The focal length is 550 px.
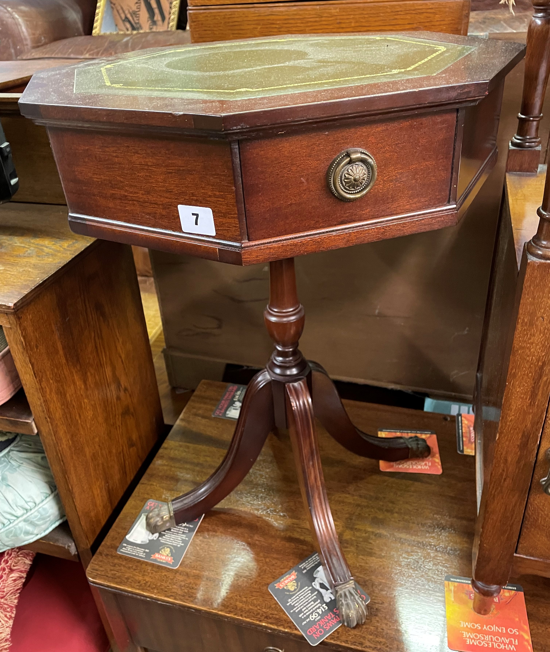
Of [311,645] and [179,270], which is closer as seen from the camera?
[311,645]

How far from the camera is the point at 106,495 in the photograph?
102cm

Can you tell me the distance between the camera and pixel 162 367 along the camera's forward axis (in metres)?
1.64

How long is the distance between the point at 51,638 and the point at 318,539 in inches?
21.7

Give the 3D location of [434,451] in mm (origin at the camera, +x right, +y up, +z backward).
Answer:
(321, -253, -1114)

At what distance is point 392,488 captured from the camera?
104cm

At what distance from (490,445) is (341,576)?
0.31 m

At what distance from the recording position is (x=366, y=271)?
3.88 feet

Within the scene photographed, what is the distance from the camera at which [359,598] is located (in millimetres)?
821

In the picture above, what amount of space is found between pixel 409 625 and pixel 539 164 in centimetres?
76

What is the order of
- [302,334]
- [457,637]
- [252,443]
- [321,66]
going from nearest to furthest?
[321,66] → [457,637] → [252,443] → [302,334]

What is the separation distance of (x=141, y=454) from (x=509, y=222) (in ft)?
2.75

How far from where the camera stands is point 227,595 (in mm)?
872

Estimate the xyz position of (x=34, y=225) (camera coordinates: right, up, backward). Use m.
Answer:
(-0.41, 0.17, -0.94)

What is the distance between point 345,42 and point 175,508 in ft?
2.62

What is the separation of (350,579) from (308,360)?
422 mm

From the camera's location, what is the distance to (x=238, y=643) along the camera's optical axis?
89cm

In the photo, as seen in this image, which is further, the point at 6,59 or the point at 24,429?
the point at 6,59

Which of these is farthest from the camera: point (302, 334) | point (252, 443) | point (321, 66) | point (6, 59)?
point (6, 59)

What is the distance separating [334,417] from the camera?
3.21 ft

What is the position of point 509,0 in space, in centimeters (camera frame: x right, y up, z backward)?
(38, 53, -90)

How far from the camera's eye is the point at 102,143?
22.7 inches

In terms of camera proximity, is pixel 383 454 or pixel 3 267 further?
pixel 383 454
